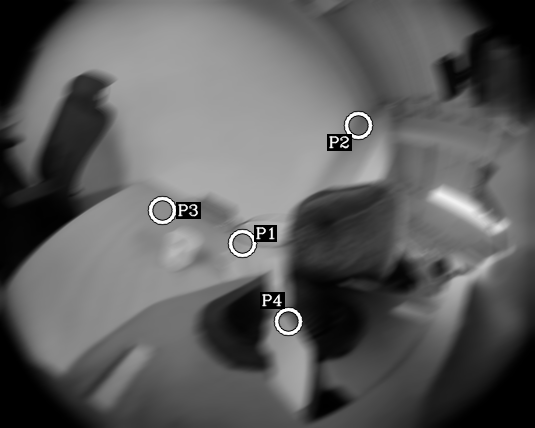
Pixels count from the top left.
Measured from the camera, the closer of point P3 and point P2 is point P3.
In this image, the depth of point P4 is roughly 362 mm.
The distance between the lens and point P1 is 110 mm.
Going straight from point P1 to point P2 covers 1735 mm.
